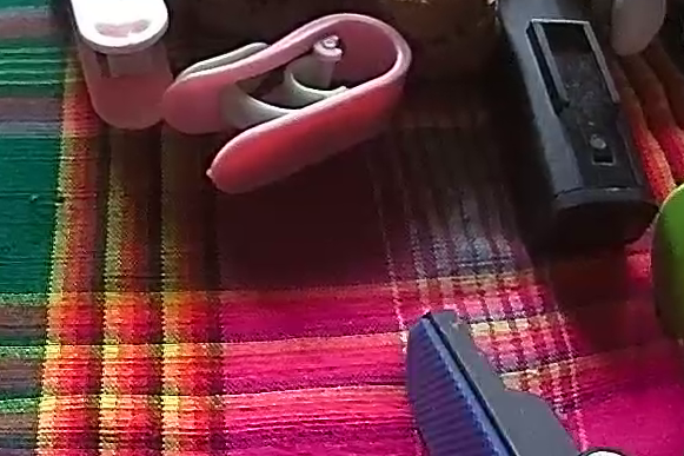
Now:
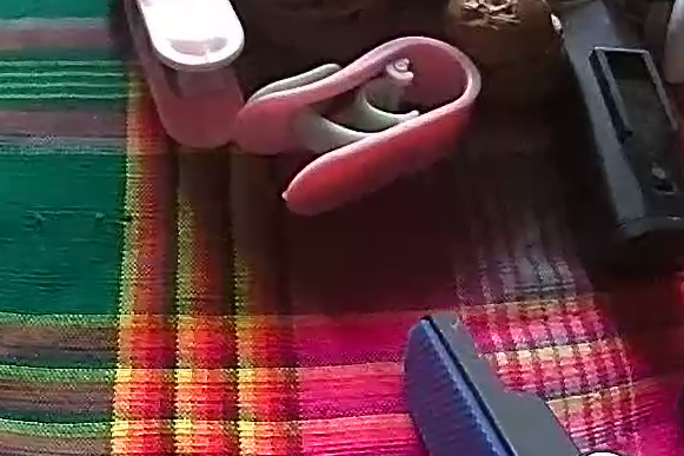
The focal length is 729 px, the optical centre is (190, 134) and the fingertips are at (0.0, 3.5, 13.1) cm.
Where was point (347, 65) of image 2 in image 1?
[274, 43]
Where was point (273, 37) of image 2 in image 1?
[204, 19]
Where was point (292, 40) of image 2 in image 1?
[222, 22]
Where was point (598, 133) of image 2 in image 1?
[535, 105]
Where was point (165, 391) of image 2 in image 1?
[91, 367]
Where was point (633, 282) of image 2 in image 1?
[575, 256]
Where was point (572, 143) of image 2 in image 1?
[508, 116]
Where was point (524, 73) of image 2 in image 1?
[456, 47]
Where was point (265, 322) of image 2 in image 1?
[191, 298]
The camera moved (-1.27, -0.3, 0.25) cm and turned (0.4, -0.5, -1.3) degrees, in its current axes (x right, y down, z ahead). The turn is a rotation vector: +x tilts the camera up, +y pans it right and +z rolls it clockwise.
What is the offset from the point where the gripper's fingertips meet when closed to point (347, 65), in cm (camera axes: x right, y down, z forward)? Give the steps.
Same point in image 1: (274, 43)
Lens distortion: small
Corrected for the turn = (274, 43) rotated by (-0.4, 0.5, 1.3) degrees = (282, 50)
Disparity in x = 282 − 347 = -65 px
Pixels from centre = 282 − 190 = 92 px
Depth = (focal length × move right − pixels from centre × move ahead) / disparity = (729 × (-1.27) − 92 × 0.25) / (-65) = (-925.83 − 23) / (-65) = -948.83 / (-65) = 14.6 cm
Right of the camera = (x − centre x) × depth / focal length = (347 − 190) × 14.6 / 729 = 3.1 cm
Down from the camera = (y − centre y) × depth / focal length = (65 − 134) × 14.6 / 729 = -1.4 cm
From the fingertips = (right, down, depth) − fingertips = (3.1, -1.4, 14.6) − (0.0, 3.5, 13.1) = (3.1, -4.9, 1.5) cm
Between the fingers? no
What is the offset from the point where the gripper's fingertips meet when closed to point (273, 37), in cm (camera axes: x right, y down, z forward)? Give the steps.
Same point in image 1: (204, 19)
Lens distortion: small
Corrected for the turn = (204, 19) rotated by (-0.4, 0.5, 1.3) degrees = (213, 25)
Disparity in x = 213 − 273 = -60 px
Pixels from centre = 213 − 190 = 23 px
Depth = (focal length × move right − pixels from centre × move ahead) / disparity = (729 × (-1.27) − 23 × 0.25) / (-60) = (-925.83 − 5.75) / (-60) = -931.58 / (-60) = 15.5 cm
Right of the camera = (x − centre x) × depth / focal length = (273 − 190) × 15.5 / 729 = 1.8 cm
Down from the camera = (y − centre y) × depth / focal length = (37 − 134) × 15.5 / 729 = -2.1 cm
From the fingertips = (right, down, depth) − fingertips = (1.8, -2.1, 15.5) − (0.0, 3.5, 13.1) = (1.8, -5.6, 2.4) cm
Between the fingers? no
